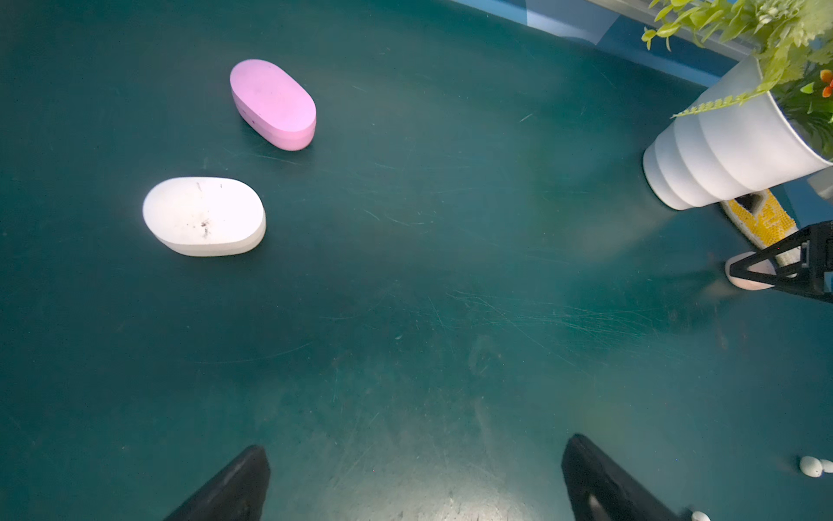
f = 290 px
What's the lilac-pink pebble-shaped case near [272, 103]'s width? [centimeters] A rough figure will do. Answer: ~4 centimeters
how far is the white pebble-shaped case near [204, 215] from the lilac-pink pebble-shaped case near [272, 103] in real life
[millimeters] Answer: ~88 millimeters
